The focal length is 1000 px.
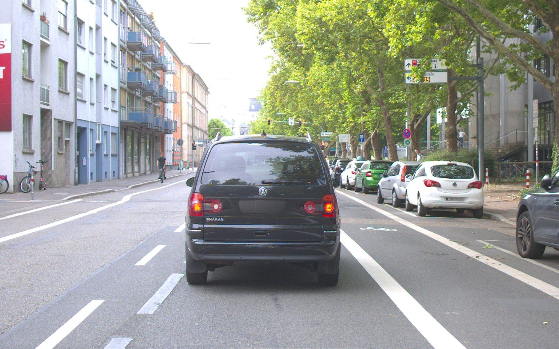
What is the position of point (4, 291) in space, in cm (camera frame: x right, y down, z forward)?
(-301, 133, 1101)

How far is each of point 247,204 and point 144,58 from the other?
64.1 metres

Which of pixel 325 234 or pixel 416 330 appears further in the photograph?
pixel 325 234

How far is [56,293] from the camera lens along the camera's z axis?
10754mm

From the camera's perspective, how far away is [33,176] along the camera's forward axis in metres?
38.1

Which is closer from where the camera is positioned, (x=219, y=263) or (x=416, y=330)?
(x=416, y=330)

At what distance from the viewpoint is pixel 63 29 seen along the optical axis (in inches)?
1771

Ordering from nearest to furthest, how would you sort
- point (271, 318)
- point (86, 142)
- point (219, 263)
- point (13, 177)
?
point (271, 318), point (219, 263), point (13, 177), point (86, 142)

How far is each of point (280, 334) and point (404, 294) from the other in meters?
2.89

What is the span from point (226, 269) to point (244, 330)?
70.0 inches

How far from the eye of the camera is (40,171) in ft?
126

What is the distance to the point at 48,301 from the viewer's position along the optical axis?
1028 centimetres

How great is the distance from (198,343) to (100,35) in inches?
1922

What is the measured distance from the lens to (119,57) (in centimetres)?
6085

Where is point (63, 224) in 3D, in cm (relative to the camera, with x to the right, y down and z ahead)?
(-471, 117, 2195)

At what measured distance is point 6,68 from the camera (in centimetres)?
3746

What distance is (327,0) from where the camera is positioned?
161 feet

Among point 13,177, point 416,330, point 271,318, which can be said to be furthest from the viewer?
point 13,177

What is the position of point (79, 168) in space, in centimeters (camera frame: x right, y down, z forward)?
(-986, -12, 4955)

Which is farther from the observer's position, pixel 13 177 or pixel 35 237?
pixel 13 177

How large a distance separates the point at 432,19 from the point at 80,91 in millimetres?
19242

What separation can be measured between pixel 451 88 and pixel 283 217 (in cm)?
3901

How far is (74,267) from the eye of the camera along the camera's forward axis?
1335cm
